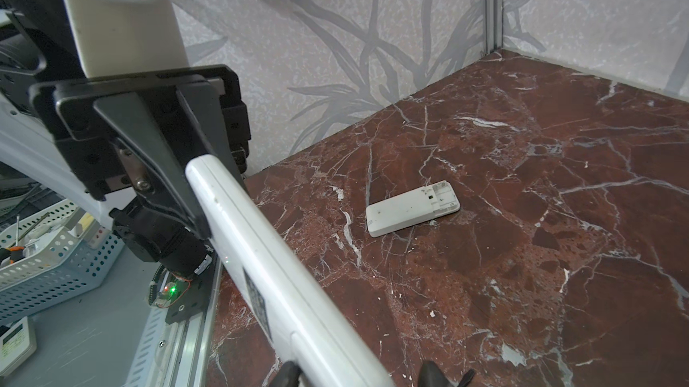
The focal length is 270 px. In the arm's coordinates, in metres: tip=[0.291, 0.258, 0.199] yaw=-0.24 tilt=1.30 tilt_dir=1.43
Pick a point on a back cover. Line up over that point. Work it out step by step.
Back cover: at (338, 375)
Spot straight below the gripper: (352, 373)
Offset right in the picture ≈ 0.003 m
Offset up in the picture ≈ -0.007 m
Picture right, in the arm's axes = (cos(yaw), sin(yaw)) = (cos(-0.24), sin(-0.24)) = (0.971, -0.238)
Picture up, in the arm's axes = (-sin(yaw), cos(yaw)) = (0.238, 0.971)
Move = offset right × picture right + offset up × picture up = 0.003 × (0.971, -0.238) + (-0.007) × (0.238, 0.971) = (0.001, -0.008) m
Goal = tip + move = (0.291, 0.258) + (0.001, -0.008) = (0.292, 0.250) m
Length of the move = √(0.001² + (-0.008)²) = 0.008 m
Lined up to begin with (within 0.02 m)? 0.008 < 0.02, so yes
